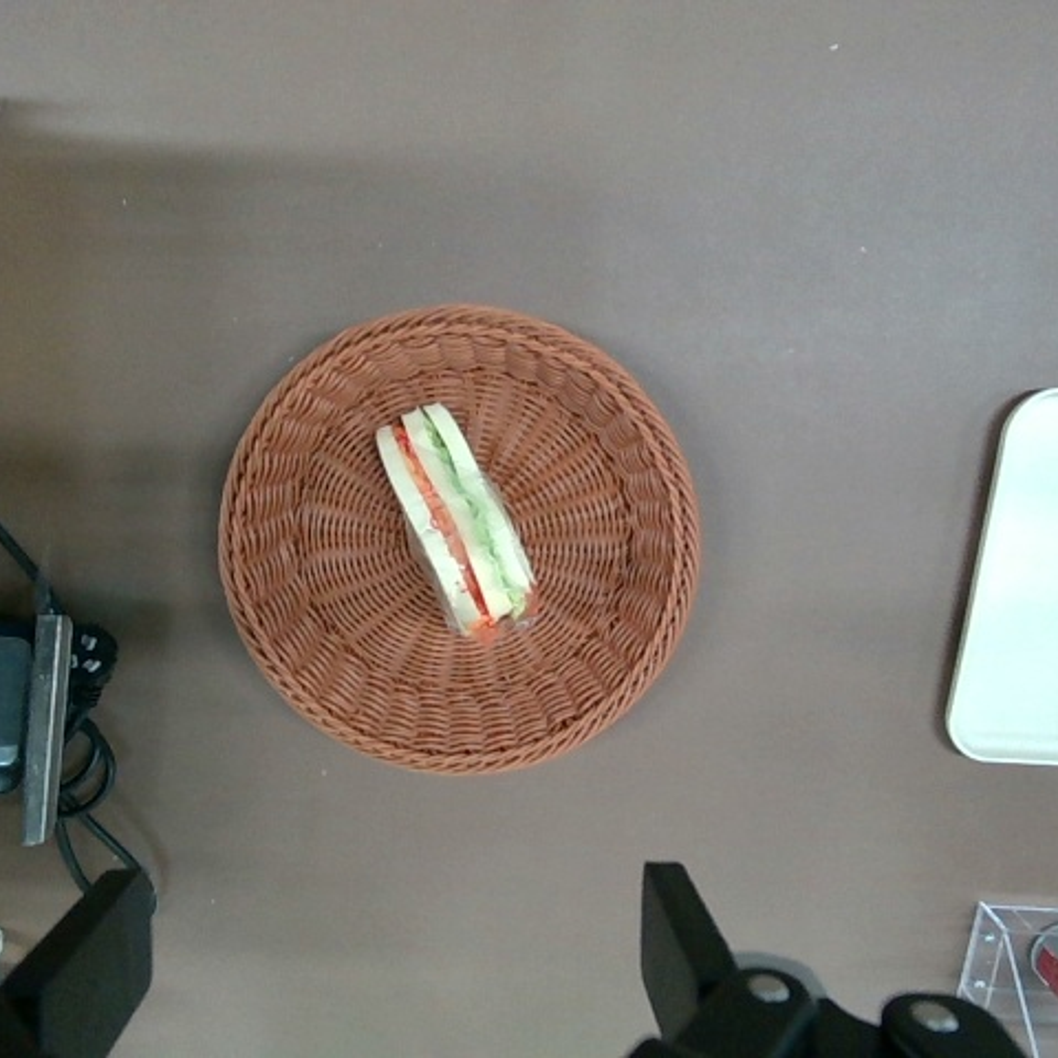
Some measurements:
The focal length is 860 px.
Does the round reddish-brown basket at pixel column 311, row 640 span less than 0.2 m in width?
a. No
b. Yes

a.

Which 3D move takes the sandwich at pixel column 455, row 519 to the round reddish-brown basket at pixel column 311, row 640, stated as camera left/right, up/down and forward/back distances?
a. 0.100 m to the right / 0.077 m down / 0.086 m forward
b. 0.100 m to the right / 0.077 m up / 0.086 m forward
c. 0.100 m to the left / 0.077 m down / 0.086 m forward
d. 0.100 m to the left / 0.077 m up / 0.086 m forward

c.

